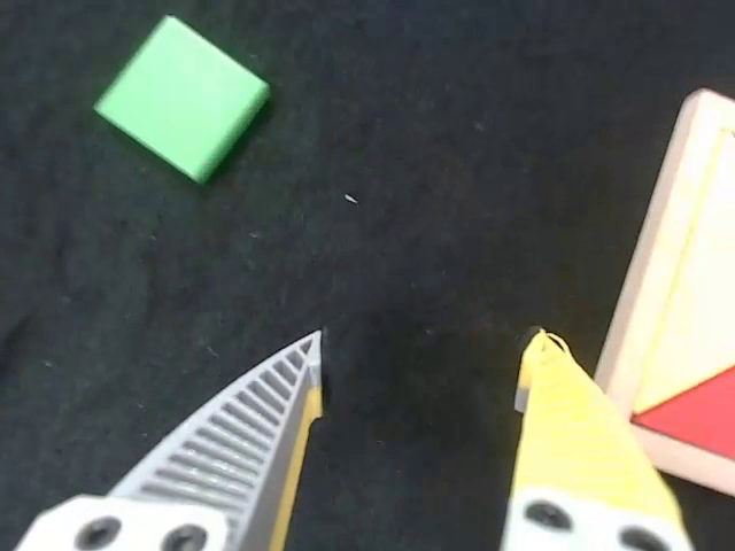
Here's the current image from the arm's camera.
Q: I want to know how far the green square at x=182, y=96 is from the camera.
A: Around 6.1 inches.
Q: how far the green square at x=182, y=96 from the surface at x=180, y=141
A: Around 0.5 inches.
Q: Distance of the surface at x=558, y=431 from the lens?
A: Around 3.8 inches.
Q: Checking: how far is the surface at x=180, y=141 from my camera right now?
A: Around 6.1 inches.
Q: Tell me the distance from the camera to the surface at x=519, y=425.
A: Around 6.4 inches.
Q: What distance is the surface at x=83, y=431 from the camera at?
A: Around 6.0 inches.
Q: How far away does the surface at x=416, y=37 sit from the point where this was shot?
A: Around 6.7 inches.
